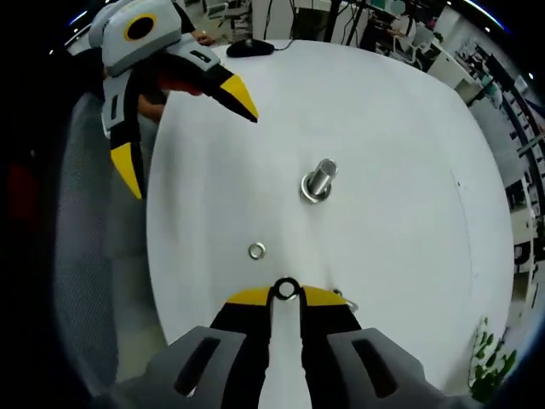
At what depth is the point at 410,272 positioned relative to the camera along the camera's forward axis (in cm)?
19.8

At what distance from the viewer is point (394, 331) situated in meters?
0.17

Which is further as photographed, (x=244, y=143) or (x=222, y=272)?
(x=244, y=143)

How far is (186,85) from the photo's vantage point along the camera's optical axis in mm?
135

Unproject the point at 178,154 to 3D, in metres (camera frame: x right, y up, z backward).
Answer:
(-0.147, 0.079, -0.227)

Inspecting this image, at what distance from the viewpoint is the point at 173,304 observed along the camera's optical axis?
176mm

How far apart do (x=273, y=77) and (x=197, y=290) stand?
36.6cm

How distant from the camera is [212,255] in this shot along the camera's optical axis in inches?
7.70

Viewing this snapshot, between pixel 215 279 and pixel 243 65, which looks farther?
pixel 243 65

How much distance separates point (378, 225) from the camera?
0.21 meters

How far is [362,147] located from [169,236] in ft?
0.97

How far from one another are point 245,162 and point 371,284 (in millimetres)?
226

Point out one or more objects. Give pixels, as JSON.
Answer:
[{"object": "small washer", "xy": [288, 288]}]

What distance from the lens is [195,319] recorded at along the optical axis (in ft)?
0.57

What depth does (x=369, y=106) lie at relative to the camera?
27.0cm

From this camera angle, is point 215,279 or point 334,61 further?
point 334,61

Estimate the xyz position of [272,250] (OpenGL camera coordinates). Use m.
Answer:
(-0.007, -0.047, -0.201)

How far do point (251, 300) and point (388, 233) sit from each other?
207 mm
